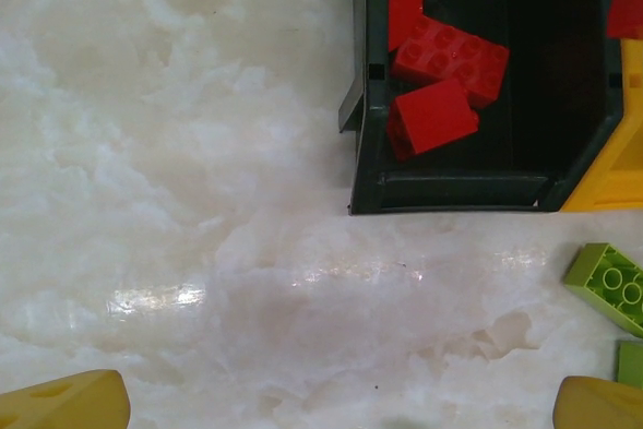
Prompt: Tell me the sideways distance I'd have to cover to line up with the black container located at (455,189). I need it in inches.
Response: 2 inches right.

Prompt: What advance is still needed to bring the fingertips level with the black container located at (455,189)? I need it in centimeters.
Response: 14 centimeters.

